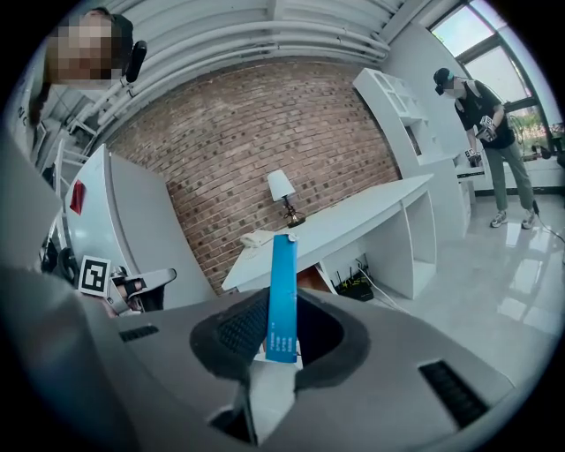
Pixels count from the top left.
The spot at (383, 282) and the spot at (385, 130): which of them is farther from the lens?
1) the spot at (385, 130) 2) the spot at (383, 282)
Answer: 1) the spot at (385, 130)
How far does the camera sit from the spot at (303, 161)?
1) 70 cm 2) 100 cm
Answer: 2) 100 cm
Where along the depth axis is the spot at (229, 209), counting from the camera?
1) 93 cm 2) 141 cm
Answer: 1) 93 cm
